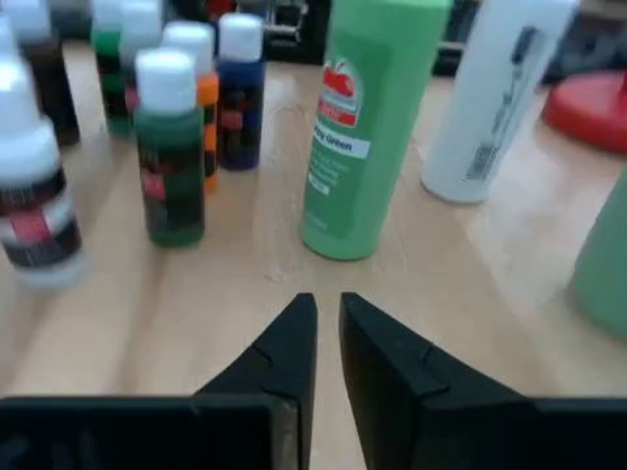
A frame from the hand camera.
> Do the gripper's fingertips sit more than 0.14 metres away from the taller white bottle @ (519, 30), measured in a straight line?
Yes.
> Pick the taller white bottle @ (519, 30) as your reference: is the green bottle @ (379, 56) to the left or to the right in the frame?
Left.
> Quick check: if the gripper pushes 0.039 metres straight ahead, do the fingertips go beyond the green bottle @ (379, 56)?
No.
